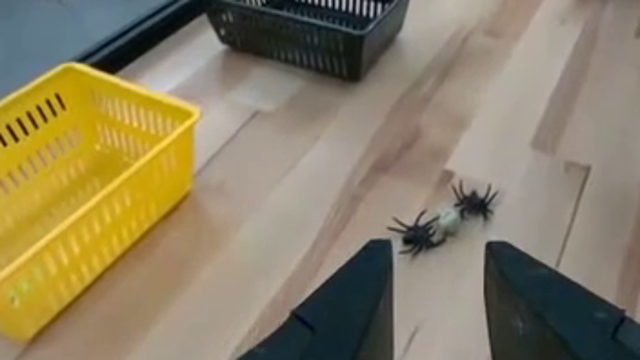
Q1. To spot the yellow bin near (0,219) near the end of an edge-to-edge sweep of the photo, should the sweep begin at the right or left edge?
A1. Right

Q2. If the yellow bin near (0,219) were knocked straight sideways toward the closer of the photo's left and right edges, which edge would it head for, left or right?
A2. Left

Q3. Suppose the black spider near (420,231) moved straight down the image without any sideways drift. Would it end up in the left half of the frame?
A3. No

